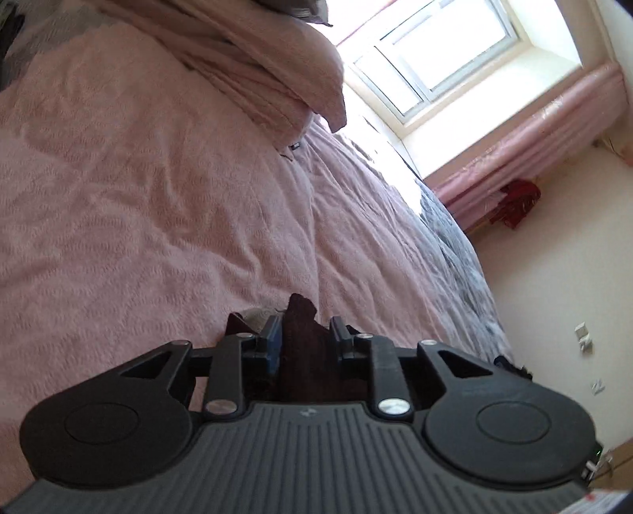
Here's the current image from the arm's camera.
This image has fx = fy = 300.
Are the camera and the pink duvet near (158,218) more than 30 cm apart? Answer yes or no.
No.

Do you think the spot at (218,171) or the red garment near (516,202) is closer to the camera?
The spot at (218,171).

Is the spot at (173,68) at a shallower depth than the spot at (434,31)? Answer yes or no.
Yes.

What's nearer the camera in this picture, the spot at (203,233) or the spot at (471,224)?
The spot at (203,233).

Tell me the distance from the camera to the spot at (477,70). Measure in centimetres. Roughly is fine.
Approximately 184 cm.

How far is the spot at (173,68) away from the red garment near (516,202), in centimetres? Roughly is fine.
Approximately 221 cm.

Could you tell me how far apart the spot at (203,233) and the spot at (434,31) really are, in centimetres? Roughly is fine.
Approximately 249 cm.

